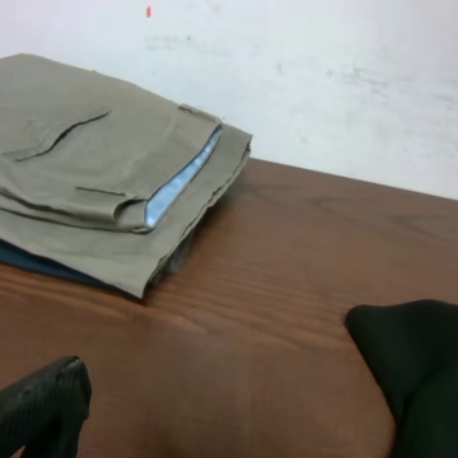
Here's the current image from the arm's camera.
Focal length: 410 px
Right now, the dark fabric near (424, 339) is 28 cm from the gripper tips.
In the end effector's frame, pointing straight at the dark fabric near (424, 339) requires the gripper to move down.
